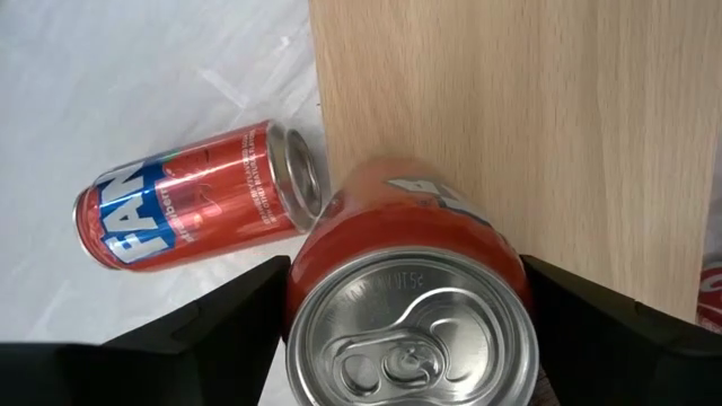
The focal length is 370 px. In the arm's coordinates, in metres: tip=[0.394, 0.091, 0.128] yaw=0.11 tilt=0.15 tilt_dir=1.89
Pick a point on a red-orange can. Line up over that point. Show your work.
Red-orange can: at (410, 328)
Going straight down, the gripper lands at: (397, 270)
Error right in the image ≈ 0.001 m
Error up in the image ≈ -0.001 m
Image right, in the arm's axes = (cos(yaw), sin(yaw)) = (cos(0.11), sin(0.11)) = (0.994, 0.110)
Image up, in the arm's axes = (-sin(yaw), cos(yaw)) = (-0.110, 0.994)
Move = error right × image right + error up × image up = 0.001 × (0.994, 0.110) + (-0.001) × (-0.110, 0.994) = (0.001, -0.001) m
Goal = tip + move = (0.394, 0.091) + (0.001, -0.001) = (0.395, 0.090) m
Distance to move = √(0.001² + (-0.001)²) = 0.001 m
Lined up before the move (within 0.02 m)? 0.001 < 0.02, so yes
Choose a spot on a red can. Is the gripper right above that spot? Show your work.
Red can: at (219, 196)
Going straight down, the gripper lands at: (397, 270)
Error right in the image ≈ -0.083 m
Error up in the image ≈ 0.010 m
Image right, in the arm's axes = (cos(yaw), sin(yaw)) = (cos(0.11), sin(0.11)) = (0.994, 0.110)
Image up, in the arm's axes = (-sin(yaw), cos(yaw)) = (-0.110, 0.994)
Move = error right × image right + error up × image up = -0.083 × (0.994, 0.110) + 0.010 × (-0.110, 0.994) = (-0.084, 0.001) m
Goal = tip + move = (0.394, 0.091) + (-0.084, 0.001) = (0.310, 0.092) m
Distance to move = √((-0.084)² + 0.001²) = 0.084 m
Lined up (within 0.02 m)? 0.084 ≥ 0.02, so no
